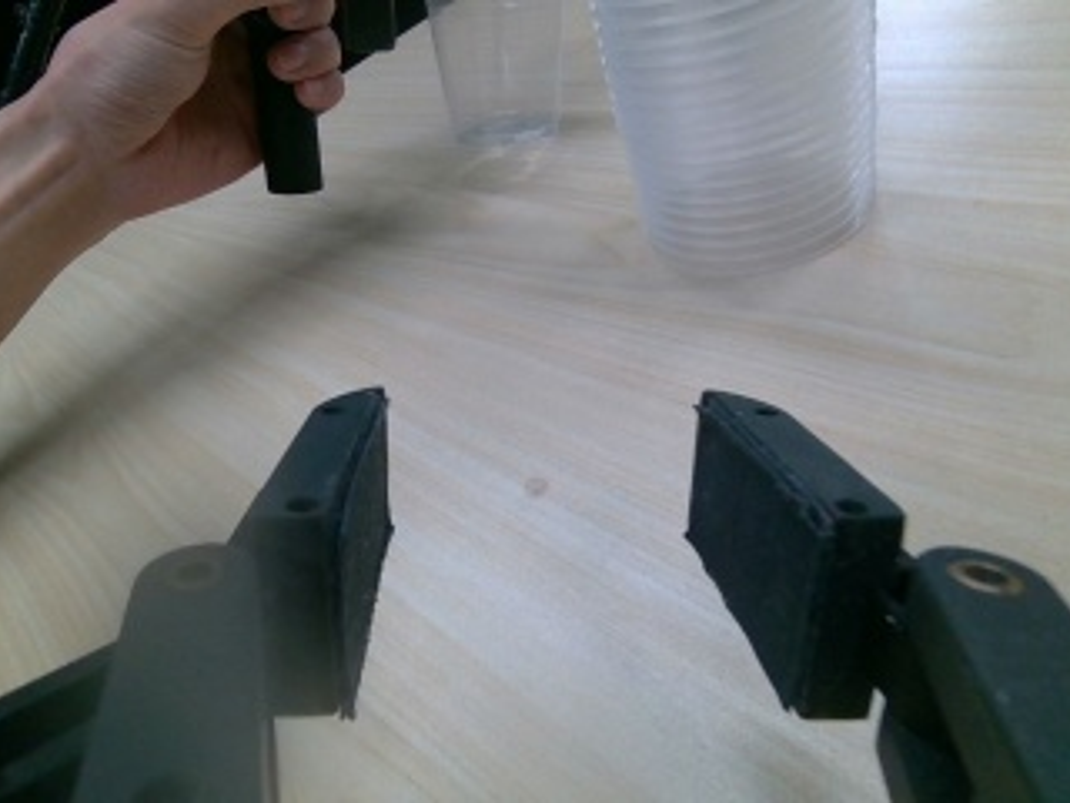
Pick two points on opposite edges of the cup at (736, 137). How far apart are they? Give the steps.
Actual size ≈ 6.8 cm
Edge pixels: (623, 137), (874, 137)
Size in pixels = 874 - 623 = 251 px
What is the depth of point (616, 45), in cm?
19.5
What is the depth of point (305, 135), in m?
0.29
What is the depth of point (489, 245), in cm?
28.0
